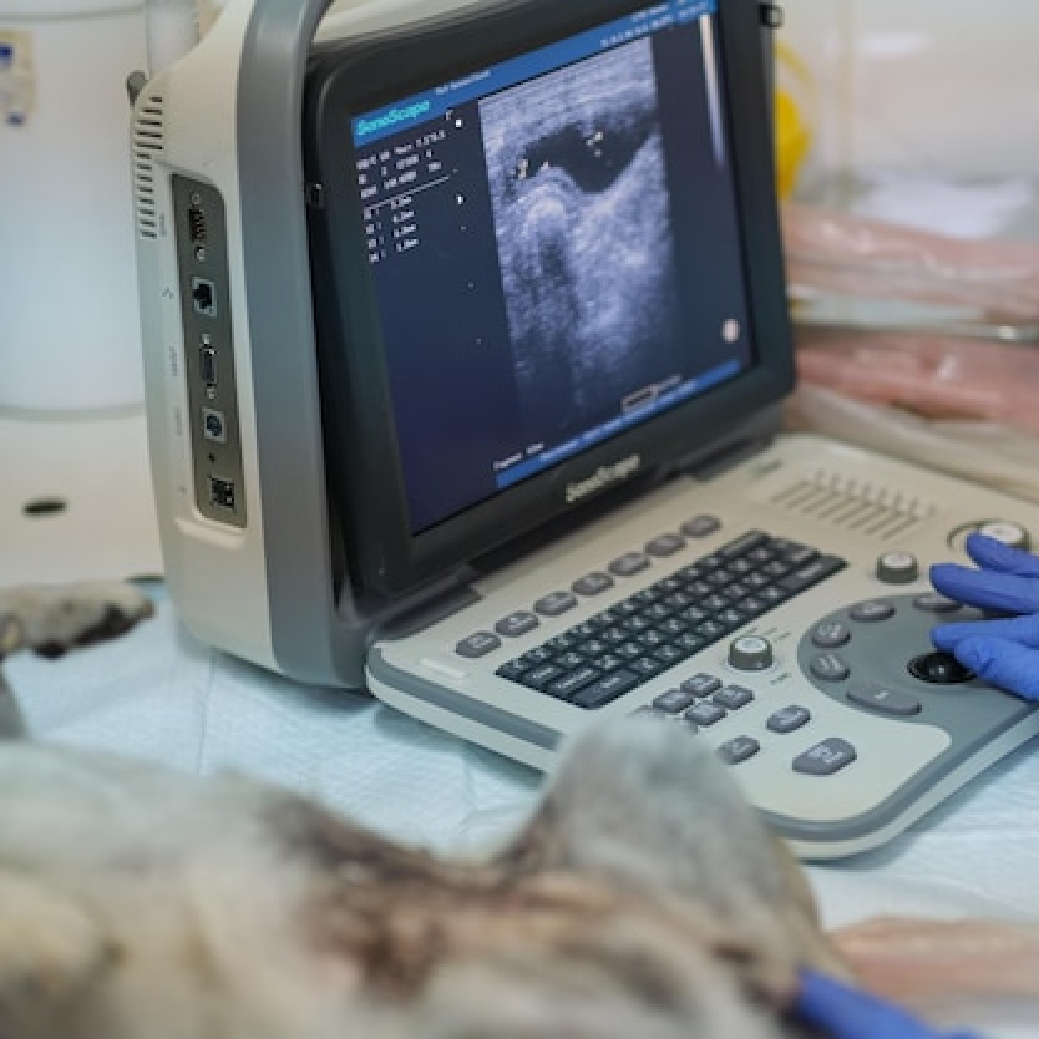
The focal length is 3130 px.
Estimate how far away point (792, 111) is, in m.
2.156
